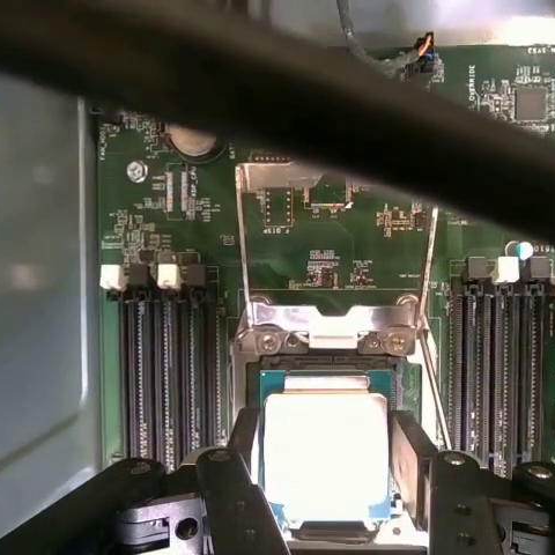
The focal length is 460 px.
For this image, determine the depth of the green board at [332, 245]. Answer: Looks like 17.0 cm.
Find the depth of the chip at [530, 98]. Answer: The chip at [530, 98] sits about 16.4 cm away.
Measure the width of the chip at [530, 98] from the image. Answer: I'd put it at 1.1 cm.
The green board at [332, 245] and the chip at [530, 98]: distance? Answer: Around 8.9 cm, point to point.
